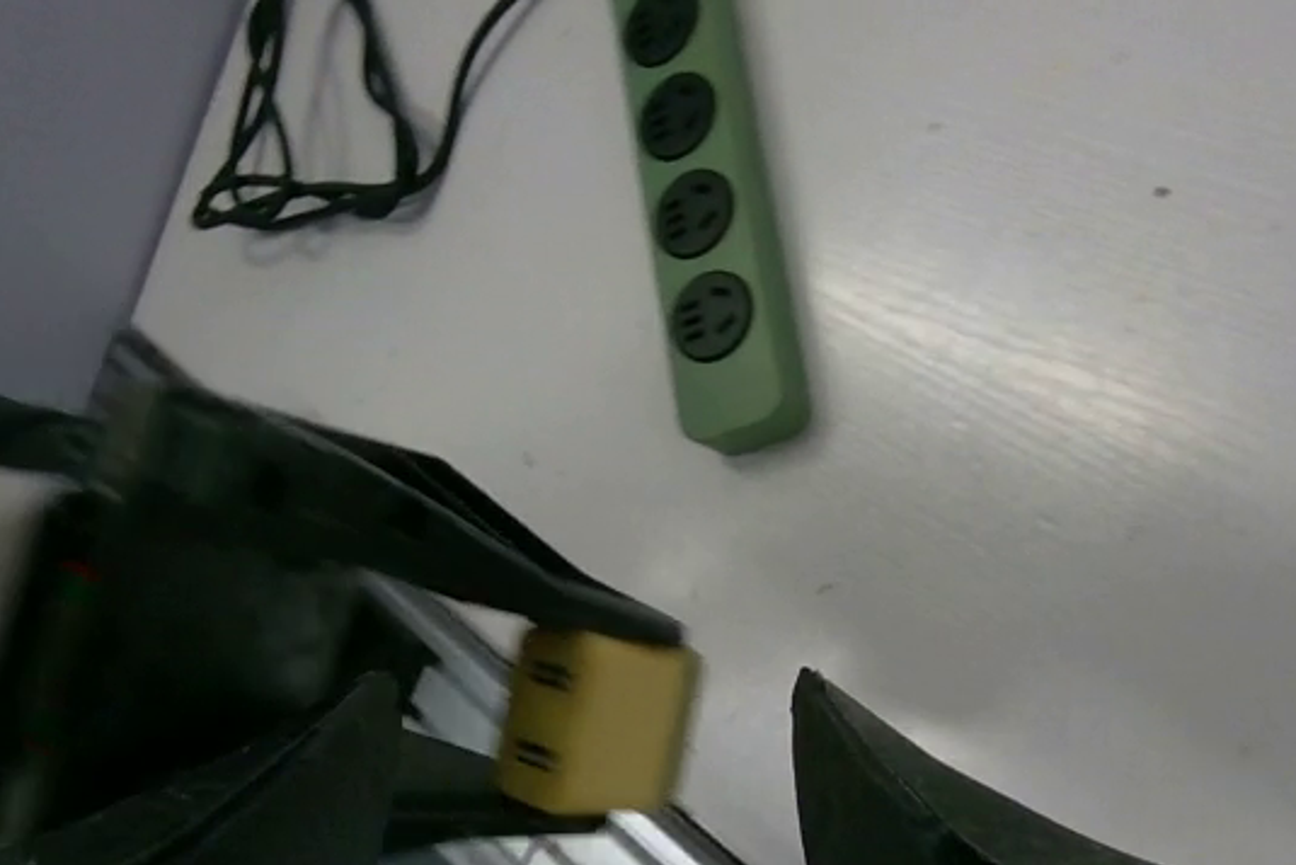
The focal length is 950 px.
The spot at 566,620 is 7.4 inches above the work surface.
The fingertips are 9.0 inches off the work surface.
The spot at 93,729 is 10.7 inches above the work surface.
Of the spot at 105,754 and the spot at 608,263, the spot at 105,754 is higher.
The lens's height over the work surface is 13.8 inches.
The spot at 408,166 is 0.6 inches above the work surface.
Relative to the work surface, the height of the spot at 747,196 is 0.9 inches.
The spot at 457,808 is 7.7 inches above the work surface.
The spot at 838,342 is 0.0 inches above the work surface.
